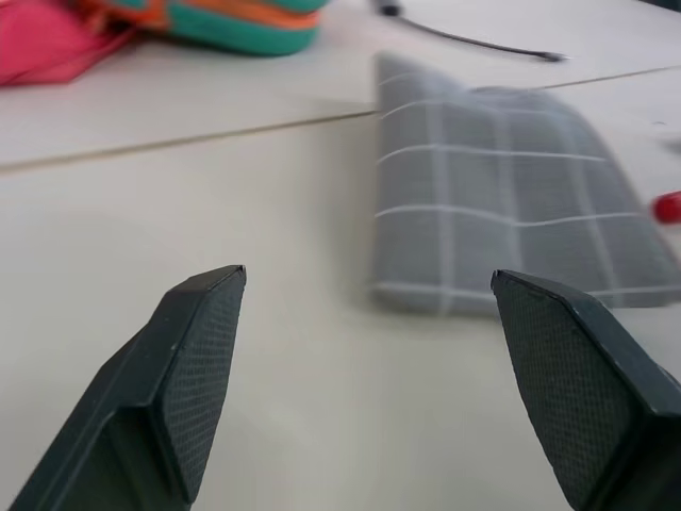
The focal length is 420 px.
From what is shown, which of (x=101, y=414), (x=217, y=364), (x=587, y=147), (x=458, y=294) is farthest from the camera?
(x=587, y=147)

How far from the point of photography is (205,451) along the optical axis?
2.93 inches

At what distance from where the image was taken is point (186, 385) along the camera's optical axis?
6.5cm

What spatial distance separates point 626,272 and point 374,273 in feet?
0.37

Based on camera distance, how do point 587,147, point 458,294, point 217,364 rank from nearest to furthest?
point 217,364 → point 458,294 → point 587,147

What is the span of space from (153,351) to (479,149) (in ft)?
0.64

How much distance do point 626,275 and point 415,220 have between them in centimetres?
9.6

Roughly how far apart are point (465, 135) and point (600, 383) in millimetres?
180

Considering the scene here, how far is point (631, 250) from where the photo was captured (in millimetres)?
190

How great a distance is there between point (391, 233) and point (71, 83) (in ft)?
0.95

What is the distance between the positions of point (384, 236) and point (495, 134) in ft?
0.32

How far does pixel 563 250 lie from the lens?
0.19 m

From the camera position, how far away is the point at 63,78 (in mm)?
308

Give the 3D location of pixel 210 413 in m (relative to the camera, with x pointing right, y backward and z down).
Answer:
(-0.023, -0.076, 0.029)

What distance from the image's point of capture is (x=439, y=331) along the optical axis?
166 millimetres

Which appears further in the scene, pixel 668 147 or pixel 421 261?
pixel 668 147

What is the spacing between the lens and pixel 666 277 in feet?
0.60

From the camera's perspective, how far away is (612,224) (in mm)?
198

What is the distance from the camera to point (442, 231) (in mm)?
179

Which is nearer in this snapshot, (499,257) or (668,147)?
(499,257)

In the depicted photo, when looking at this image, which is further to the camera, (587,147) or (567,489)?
(587,147)

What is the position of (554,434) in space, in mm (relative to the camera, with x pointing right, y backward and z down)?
(38, -73, 32)

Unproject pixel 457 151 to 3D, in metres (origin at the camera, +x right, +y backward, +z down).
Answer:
(0.060, -0.211, -0.053)
